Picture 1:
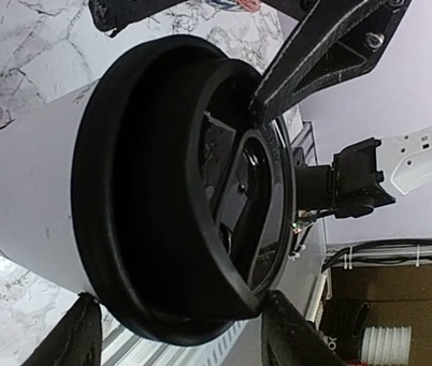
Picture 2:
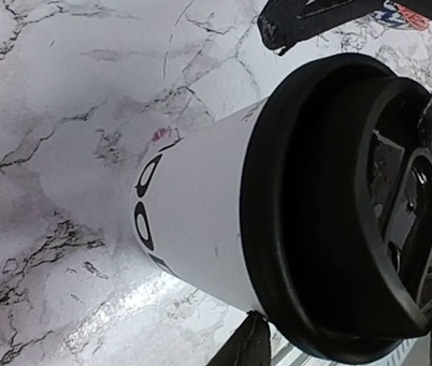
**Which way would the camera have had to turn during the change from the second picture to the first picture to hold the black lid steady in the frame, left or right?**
Left

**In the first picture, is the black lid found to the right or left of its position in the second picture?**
Left

